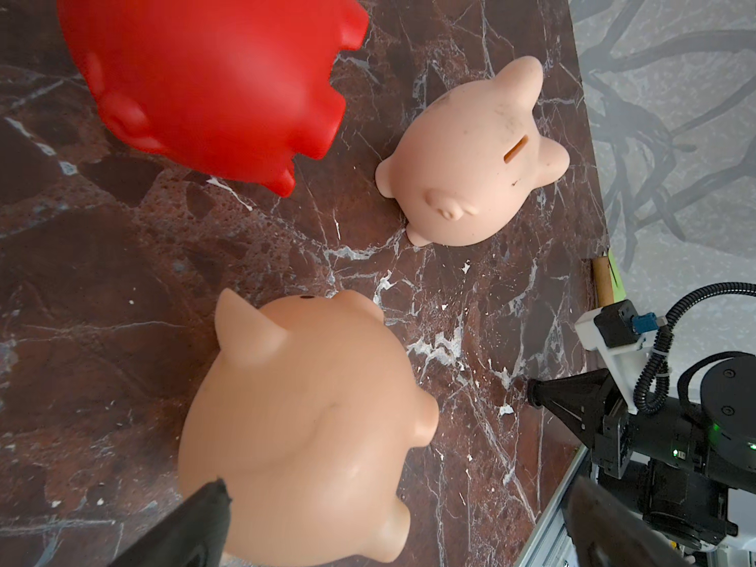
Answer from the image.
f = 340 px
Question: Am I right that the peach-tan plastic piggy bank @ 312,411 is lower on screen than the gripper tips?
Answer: No

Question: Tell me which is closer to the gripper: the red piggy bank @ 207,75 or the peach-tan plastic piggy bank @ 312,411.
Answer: Nearer: the peach-tan plastic piggy bank

